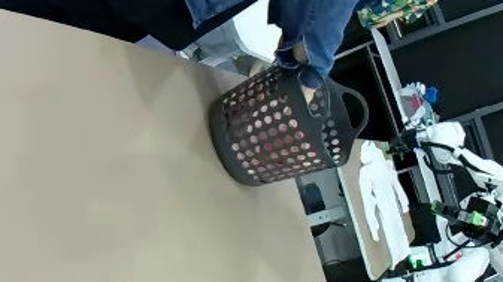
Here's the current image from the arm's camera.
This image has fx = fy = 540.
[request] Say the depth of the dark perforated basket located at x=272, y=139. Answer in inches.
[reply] approximately 37.8 inches
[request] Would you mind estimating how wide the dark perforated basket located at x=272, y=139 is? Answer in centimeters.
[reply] approximately 20.0 centimeters
